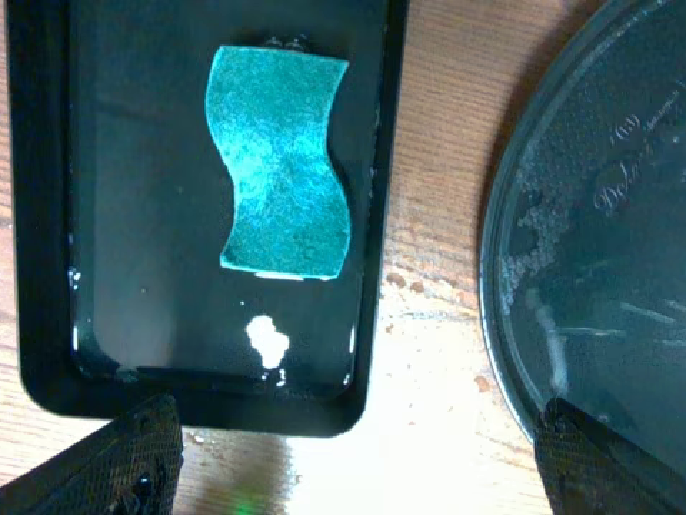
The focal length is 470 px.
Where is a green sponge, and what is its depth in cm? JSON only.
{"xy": [272, 87], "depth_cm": 22.9}
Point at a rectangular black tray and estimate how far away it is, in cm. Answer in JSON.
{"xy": [137, 314], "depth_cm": 27.9}
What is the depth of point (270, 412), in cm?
27.0
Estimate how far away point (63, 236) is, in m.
0.264
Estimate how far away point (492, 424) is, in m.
0.301
